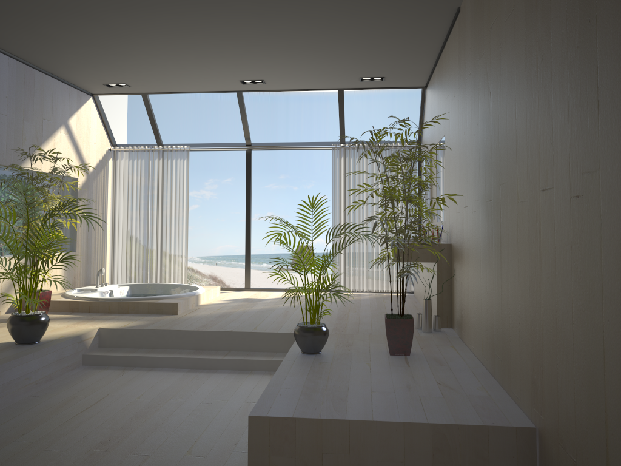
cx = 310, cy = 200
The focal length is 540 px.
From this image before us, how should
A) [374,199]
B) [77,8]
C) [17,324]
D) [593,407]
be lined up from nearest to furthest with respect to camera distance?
[593,407] < [17,324] < [77,8] < [374,199]

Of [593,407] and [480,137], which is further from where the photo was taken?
[480,137]

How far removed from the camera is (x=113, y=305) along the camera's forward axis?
5.69m

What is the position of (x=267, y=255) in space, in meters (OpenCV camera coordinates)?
(-1.43, 1.82, 17.96)

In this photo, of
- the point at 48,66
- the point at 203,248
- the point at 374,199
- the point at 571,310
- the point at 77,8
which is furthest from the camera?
the point at 203,248

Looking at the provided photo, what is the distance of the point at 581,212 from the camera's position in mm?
1960

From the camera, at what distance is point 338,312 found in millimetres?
5841

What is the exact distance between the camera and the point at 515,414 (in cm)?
265

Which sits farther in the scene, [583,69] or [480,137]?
[480,137]

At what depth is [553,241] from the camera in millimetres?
2260

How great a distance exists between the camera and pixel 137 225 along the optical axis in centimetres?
787

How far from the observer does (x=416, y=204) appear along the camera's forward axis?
392 centimetres

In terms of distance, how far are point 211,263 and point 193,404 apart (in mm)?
14240

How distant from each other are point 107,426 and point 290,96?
52.0 feet

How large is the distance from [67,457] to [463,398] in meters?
2.09

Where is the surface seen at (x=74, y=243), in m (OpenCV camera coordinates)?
(-3.09, 0.56, 7.05)

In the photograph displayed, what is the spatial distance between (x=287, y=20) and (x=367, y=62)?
57.7 inches

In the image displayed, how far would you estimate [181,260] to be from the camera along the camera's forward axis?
25.6 feet

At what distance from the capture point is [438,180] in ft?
19.1

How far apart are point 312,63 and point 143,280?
4.05m

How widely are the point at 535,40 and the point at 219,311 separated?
438 centimetres

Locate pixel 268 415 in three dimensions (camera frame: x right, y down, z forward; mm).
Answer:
(-202, 1045, 2609)
